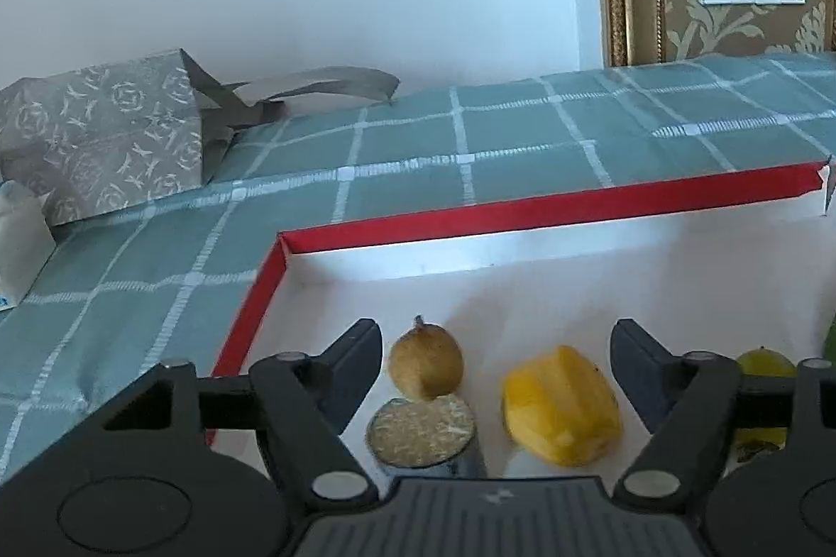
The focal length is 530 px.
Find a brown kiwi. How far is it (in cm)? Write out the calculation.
Pixel: (426, 362)
Edge pixels: (397, 340), (457, 391)
Size in pixels = sqrt((457 - 397)**2 + (391 - 340)**2) = 79 px
Real size ~ 3.0 cm
Distance from the camera = focal length * real size / size in pixels = 530 * 3.0 / 79 = 20.1 cm
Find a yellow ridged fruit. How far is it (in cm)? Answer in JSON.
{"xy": [561, 406], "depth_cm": 16.6}
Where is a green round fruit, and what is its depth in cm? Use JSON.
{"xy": [763, 362], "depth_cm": 16.1}
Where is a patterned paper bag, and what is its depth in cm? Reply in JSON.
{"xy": [88, 135], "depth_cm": 35.0}
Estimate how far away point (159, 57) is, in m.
0.345
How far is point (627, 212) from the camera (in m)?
0.270
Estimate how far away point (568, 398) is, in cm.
16.9
